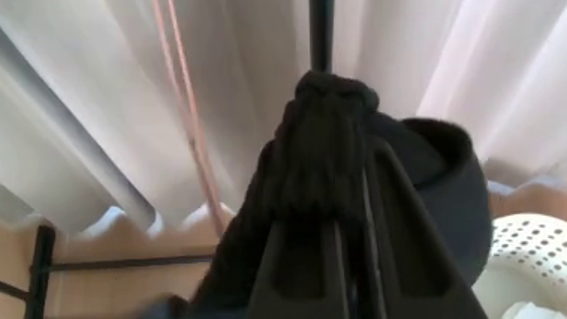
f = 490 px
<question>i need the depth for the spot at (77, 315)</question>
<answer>4 ft.</answer>
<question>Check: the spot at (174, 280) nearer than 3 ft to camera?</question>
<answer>no</answer>
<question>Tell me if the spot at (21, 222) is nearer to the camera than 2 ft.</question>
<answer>no</answer>
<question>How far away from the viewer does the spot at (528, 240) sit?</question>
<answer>Its depth is about 4 ft.</answer>
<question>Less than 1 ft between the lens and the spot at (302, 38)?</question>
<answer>no</answer>
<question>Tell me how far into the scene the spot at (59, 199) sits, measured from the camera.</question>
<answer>The camera is 4 ft from the spot at (59, 199).</answer>
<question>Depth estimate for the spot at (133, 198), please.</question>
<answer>It's roughly 4 ft from the lens.</answer>
